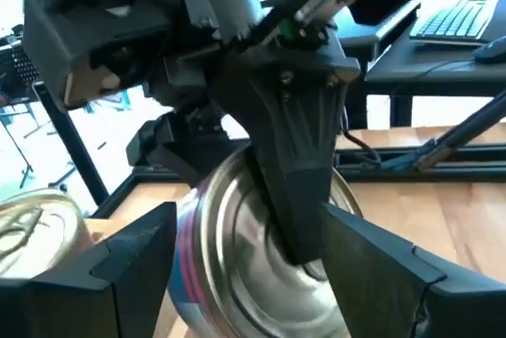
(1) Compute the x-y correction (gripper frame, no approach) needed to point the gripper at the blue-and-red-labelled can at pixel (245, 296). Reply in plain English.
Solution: Shift it 0.0 inches left and 1.1 inches down.
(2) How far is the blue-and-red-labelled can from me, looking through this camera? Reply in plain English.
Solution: Maybe 4.4 inches.
